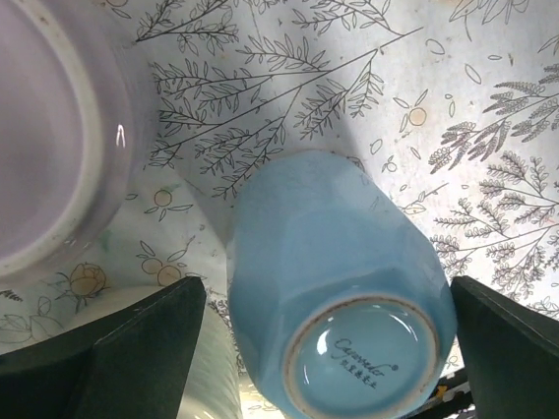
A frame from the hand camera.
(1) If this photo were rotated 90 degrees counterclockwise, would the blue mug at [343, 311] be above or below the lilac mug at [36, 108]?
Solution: above
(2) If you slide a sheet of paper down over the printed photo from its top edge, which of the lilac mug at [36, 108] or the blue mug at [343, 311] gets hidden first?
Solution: the lilac mug
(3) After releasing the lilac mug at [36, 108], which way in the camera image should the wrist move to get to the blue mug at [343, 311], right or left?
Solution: right
